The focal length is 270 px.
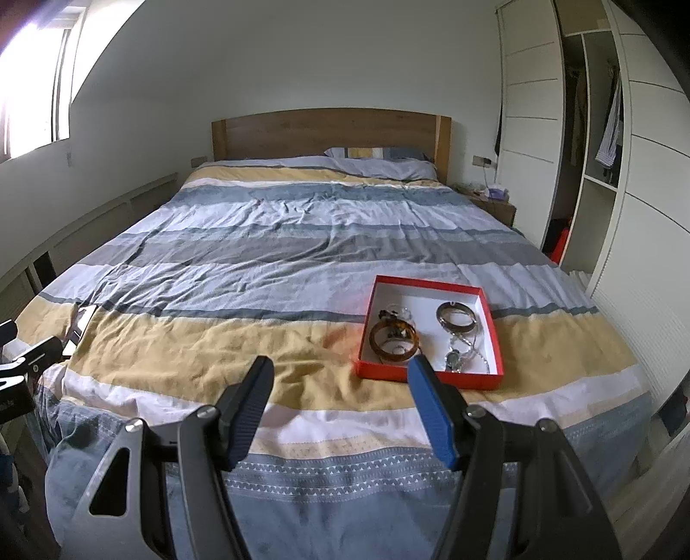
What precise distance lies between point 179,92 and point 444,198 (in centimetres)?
227.5

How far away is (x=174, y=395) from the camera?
28.7 centimetres

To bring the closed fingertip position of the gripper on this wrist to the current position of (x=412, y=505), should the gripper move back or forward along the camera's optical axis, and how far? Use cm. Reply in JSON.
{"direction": "forward", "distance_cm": 4.4}

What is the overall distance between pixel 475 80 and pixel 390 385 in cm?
234.0

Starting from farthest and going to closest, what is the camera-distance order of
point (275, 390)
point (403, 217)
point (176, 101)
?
point (176, 101)
point (403, 217)
point (275, 390)

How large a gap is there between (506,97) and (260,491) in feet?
8.489

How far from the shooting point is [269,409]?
283 mm

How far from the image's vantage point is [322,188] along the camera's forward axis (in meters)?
1.274

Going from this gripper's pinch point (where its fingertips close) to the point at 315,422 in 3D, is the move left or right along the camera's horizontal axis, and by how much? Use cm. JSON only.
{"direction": "left", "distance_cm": 3.1}

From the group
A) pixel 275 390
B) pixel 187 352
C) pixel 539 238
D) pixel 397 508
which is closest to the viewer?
pixel 397 508

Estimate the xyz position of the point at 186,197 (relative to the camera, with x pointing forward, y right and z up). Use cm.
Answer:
(122.9, -86.2, 51.0)

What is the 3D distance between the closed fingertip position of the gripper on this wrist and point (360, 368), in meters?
0.221

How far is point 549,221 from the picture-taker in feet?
4.157

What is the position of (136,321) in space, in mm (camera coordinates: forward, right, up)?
(410, -410, -64)

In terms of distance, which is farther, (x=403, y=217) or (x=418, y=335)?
(x=403, y=217)

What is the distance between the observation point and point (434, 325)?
43.0cm

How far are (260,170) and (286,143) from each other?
0.438 m

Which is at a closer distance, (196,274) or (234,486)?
(234,486)

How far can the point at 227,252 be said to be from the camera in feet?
2.140

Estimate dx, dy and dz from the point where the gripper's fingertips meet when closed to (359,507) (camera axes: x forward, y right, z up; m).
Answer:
(0.057, 0.015, -0.169)

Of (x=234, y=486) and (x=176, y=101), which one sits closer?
(x=234, y=486)

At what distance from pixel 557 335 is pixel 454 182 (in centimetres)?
190.1

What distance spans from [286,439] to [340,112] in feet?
6.616

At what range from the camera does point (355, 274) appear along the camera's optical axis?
0.565m

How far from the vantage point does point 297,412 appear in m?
0.296

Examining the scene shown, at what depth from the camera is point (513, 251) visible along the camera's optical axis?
0.659 m

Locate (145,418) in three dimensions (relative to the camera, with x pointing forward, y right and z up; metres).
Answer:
(0.248, -0.261, -0.172)
